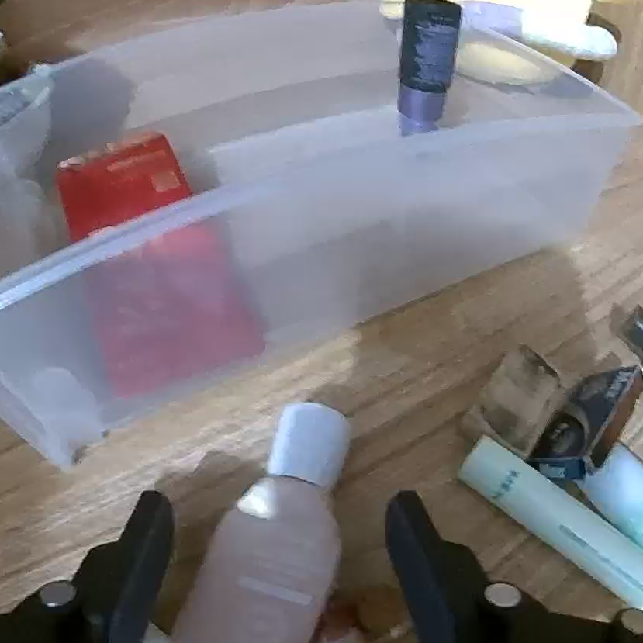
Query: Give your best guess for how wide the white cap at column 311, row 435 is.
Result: 2.0 centimetres
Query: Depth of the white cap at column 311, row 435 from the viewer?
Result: 12.7 centimetres
